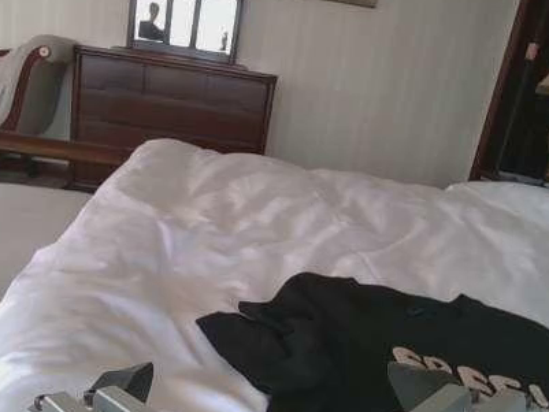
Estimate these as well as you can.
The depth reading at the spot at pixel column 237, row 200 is 1161 millimetres.
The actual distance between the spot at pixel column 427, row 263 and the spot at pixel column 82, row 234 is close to 578 millimetres.
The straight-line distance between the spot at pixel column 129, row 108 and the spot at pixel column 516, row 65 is 2489 millimetres.
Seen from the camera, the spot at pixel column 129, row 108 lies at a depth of 3084 millimetres.
